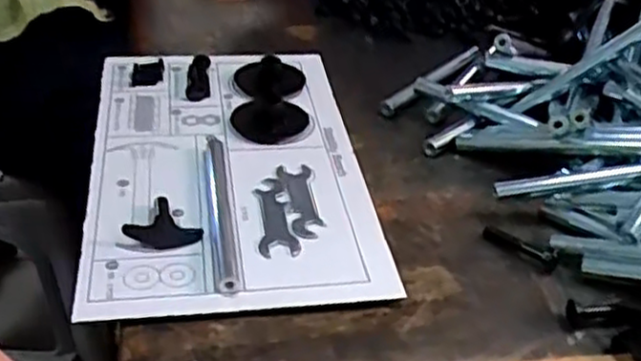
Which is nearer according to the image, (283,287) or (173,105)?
(283,287)

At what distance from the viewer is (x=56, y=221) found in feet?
3.38

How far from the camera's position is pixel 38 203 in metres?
1.02

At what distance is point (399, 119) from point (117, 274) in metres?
0.33

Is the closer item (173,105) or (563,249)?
(563,249)

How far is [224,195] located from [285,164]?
7.3cm

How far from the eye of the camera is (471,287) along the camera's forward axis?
0.54 metres

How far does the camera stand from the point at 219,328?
49.1 centimetres

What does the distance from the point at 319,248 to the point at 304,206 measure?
0.05 m

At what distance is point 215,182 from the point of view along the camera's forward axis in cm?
60.8

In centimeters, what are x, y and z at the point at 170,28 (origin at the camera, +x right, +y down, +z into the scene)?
(-18.6, -18.9, 92.1)

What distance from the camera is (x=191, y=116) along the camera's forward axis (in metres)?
0.70

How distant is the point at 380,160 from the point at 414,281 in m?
0.16

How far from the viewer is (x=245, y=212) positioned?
1.914 feet

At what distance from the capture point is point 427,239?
22.70 inches

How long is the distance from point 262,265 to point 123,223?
0.365 feet

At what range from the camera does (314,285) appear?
522 millimetres

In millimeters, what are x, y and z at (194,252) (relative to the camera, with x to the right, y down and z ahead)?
(-92, 53, 542)

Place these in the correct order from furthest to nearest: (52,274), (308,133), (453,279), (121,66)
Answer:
(52,274)
(121,66)
(308,133)
(453,279)

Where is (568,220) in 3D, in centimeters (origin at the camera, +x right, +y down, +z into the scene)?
(19.7, 3.2, 59.9)

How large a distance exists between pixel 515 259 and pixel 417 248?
7.8 centimetres

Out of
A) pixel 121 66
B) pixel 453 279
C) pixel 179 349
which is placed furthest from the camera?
pixel 121 66

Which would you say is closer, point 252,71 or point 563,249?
point 563,249
